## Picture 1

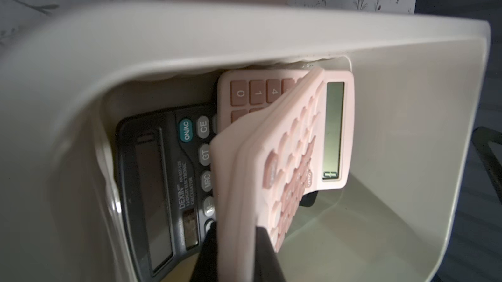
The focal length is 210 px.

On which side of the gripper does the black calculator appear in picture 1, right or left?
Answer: left
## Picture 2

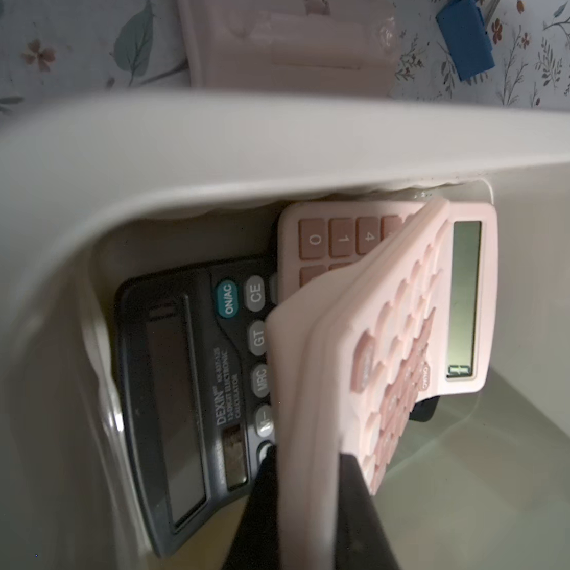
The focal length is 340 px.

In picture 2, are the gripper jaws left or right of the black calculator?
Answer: right
